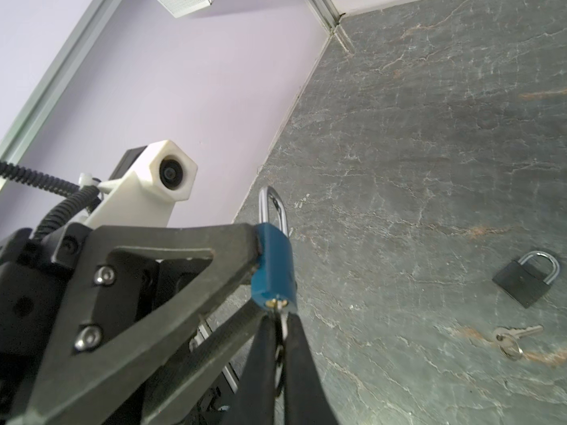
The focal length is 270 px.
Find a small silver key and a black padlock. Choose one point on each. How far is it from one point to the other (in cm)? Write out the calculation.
Small silver key: at (281, 320), depth ≈ 9.0 cm
Black padlock: at (526, 280), depth ≈ 25.3 cm
Difference across the image ≈ 23.7 cm
Depth difference = 25.3 - 9.0 = 16.3 cm
Straight-line distance = √(difference across the image² + depth difference²) = √(23.7² + 16.3²) = 28.8 cm
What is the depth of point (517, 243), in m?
0.278
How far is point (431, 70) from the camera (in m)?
0.431
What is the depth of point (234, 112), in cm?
60.4
